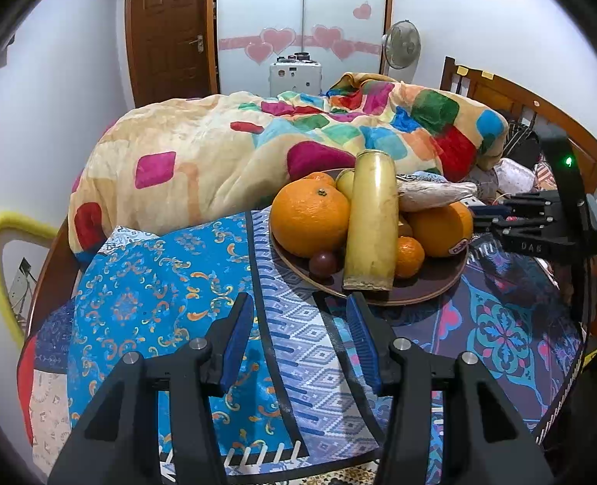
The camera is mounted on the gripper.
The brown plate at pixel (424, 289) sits 15.9 centimetres from the camera.
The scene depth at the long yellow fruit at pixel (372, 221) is 14.8 centimetres.
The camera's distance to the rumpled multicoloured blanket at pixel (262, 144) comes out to 40.7 centimetres.
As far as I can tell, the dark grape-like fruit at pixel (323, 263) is 16.1 centimetres from the camera.
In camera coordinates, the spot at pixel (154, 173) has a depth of 38.4 centimetres.
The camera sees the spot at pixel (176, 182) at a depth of 38.1 centimetres.
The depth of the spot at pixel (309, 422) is 10.7 centimetres.
